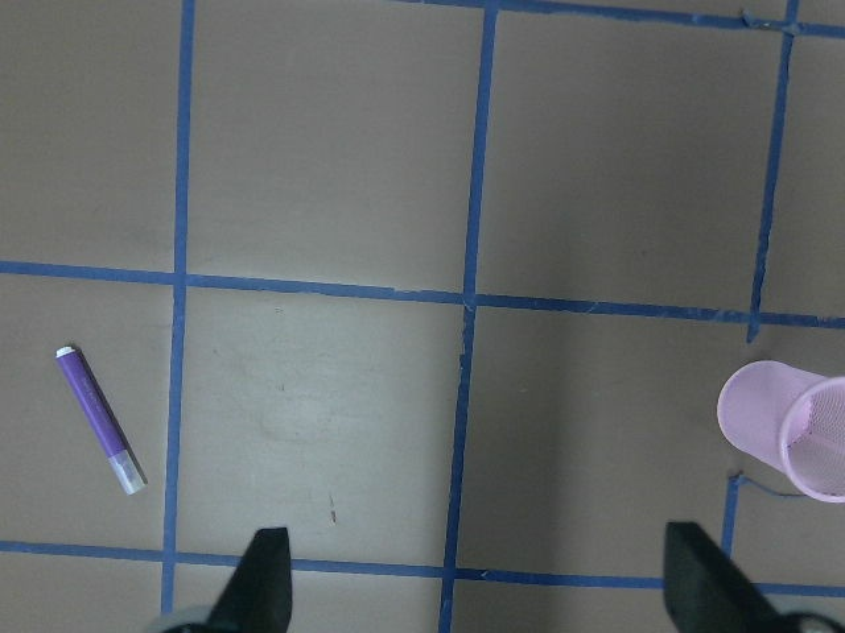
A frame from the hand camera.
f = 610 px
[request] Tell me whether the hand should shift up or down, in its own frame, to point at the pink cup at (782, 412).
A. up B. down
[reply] B.
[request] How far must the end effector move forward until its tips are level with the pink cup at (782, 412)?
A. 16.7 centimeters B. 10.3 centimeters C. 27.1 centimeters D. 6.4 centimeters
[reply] C.
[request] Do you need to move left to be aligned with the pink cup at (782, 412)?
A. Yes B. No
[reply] B.
